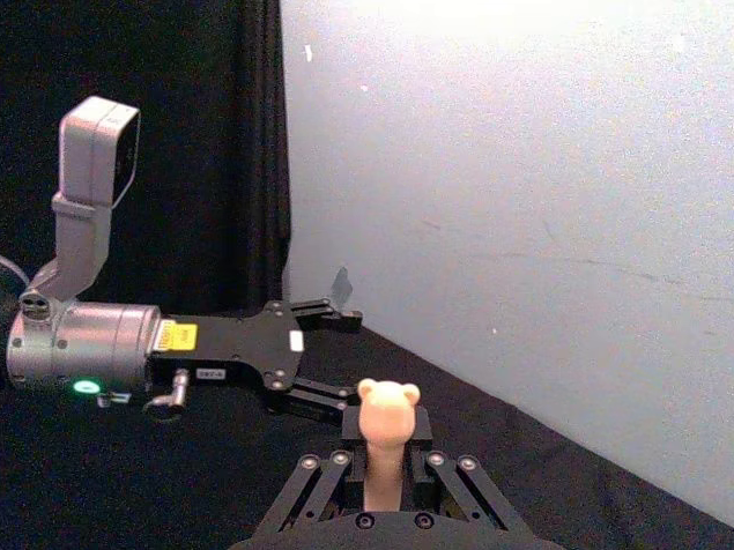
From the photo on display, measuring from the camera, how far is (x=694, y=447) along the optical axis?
0.37 metres

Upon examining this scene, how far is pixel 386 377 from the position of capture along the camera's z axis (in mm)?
565

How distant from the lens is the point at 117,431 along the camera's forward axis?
42.6 cm

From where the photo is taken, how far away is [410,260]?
2.090ft

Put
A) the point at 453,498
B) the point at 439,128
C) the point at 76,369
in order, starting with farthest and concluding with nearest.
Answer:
the point at 439,128
the point at 76,369
the point at 453,498

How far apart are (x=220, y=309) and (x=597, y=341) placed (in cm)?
73.0

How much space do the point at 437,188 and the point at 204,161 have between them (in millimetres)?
508

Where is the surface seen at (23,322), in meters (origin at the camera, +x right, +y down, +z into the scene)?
(-0.197, 0.028, 0.257)

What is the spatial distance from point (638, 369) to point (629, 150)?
190 millimetres

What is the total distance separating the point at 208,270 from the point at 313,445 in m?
0.59

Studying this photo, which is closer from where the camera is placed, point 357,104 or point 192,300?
point 357,104

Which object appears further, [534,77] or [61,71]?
[61,71]

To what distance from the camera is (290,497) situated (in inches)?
4.56

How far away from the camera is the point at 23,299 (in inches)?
9.84

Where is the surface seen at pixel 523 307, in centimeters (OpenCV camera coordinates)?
(16.8, 3.6, 49.1)

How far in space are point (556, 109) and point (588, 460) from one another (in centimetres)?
33.1

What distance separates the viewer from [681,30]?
0.35 meters

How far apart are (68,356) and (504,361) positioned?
420 millimetres

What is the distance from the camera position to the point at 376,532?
9.6 cm

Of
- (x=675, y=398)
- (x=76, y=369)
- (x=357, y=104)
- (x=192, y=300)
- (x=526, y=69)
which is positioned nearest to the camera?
(x=76, y=369)

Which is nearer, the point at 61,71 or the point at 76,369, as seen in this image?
the point at 76,369

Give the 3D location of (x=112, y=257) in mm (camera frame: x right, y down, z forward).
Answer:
(-464, -33, 822)

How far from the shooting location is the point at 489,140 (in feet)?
1.66
